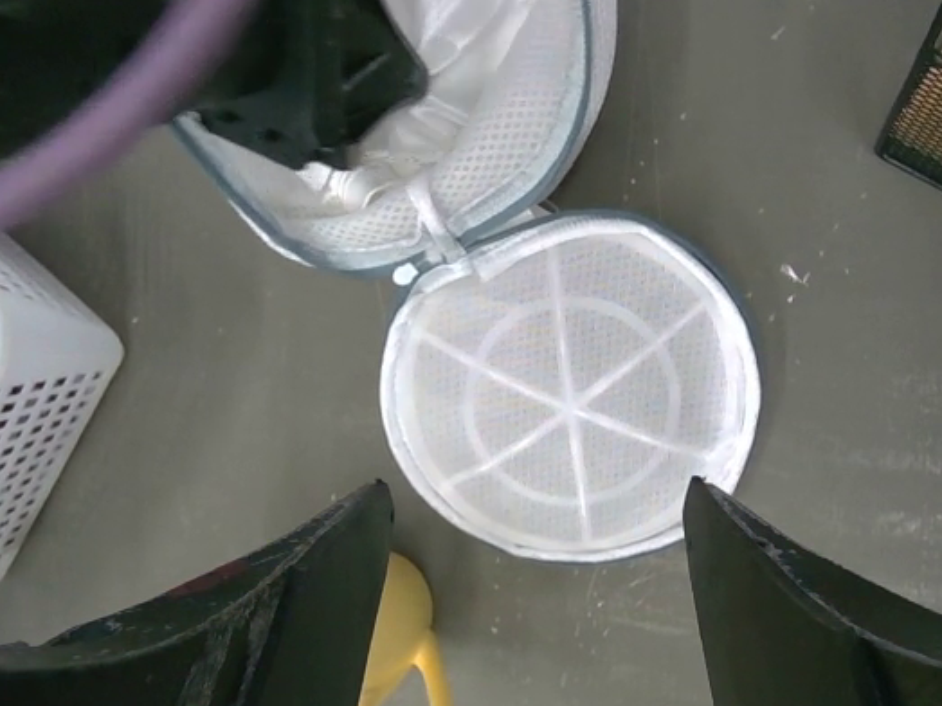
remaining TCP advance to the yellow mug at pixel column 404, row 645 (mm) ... 39
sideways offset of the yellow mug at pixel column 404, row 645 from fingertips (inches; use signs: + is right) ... -2.5
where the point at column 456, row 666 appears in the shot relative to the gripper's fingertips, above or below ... below
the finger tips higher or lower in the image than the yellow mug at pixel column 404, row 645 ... higher
